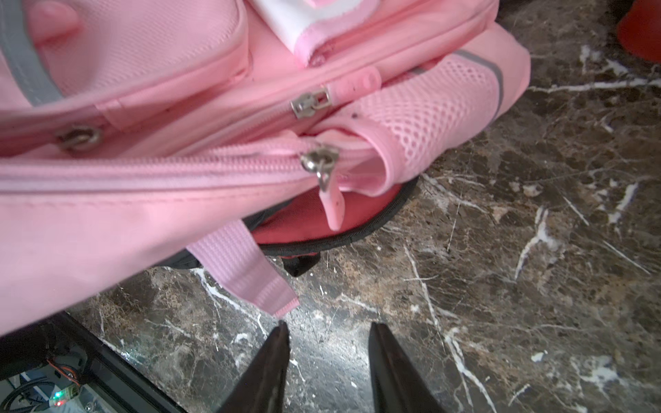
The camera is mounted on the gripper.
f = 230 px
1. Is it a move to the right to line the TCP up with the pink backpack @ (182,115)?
no
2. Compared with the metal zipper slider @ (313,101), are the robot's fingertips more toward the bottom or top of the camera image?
bottom
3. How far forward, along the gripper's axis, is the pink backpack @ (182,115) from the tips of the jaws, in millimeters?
50
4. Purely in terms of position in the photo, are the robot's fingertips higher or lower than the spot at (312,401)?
higher
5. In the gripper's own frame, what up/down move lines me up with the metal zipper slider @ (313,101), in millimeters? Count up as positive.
80
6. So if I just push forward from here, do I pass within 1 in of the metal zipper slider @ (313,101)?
no
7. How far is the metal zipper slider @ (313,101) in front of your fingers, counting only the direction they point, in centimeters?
6.2
